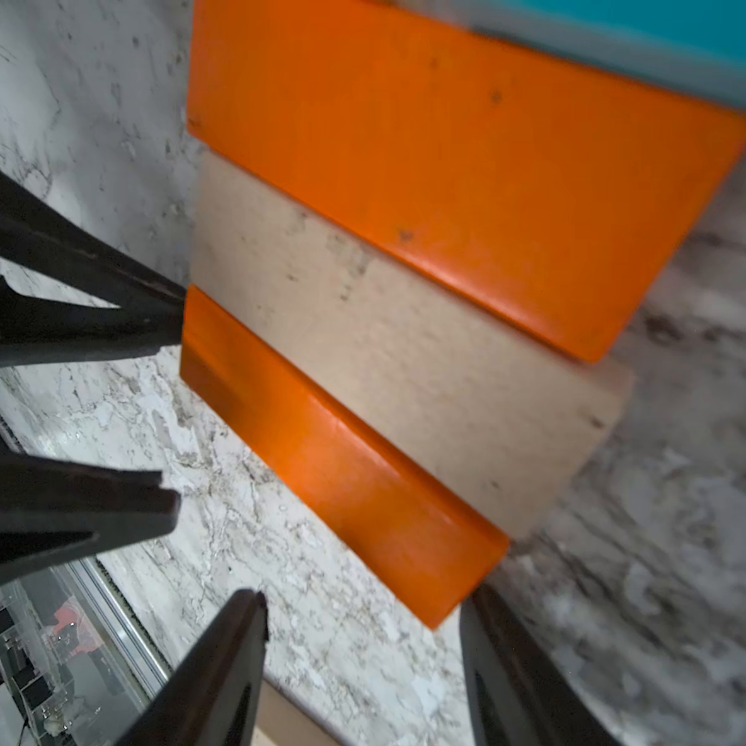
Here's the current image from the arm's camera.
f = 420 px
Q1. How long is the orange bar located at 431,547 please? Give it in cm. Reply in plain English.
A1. About 8.4 cm.

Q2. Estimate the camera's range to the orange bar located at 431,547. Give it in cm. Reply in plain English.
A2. Around 7.7 cm.

